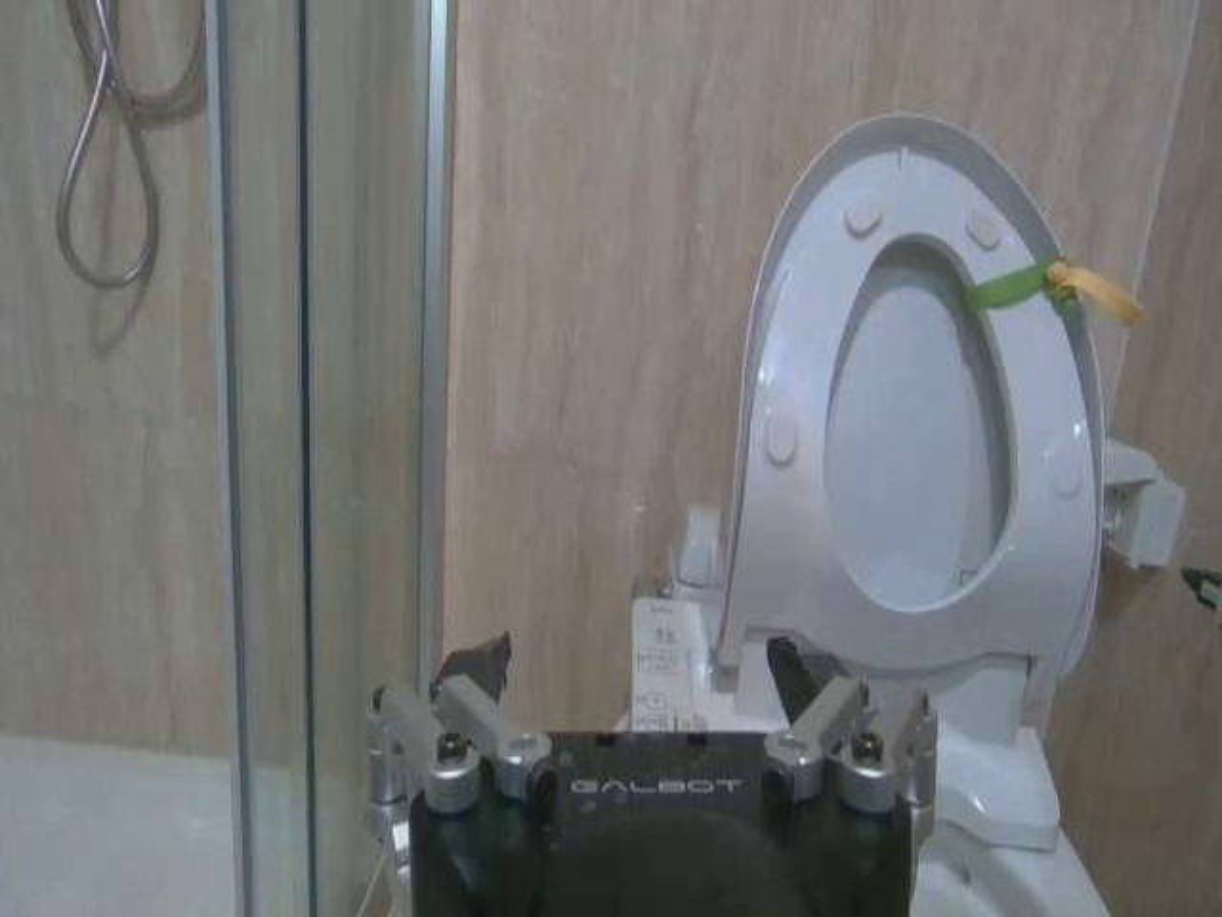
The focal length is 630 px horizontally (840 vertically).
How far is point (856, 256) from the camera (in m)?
0.67
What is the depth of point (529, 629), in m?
1.05
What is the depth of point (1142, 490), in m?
0.90
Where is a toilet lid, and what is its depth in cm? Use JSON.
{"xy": [913, 524], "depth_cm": 72.8}
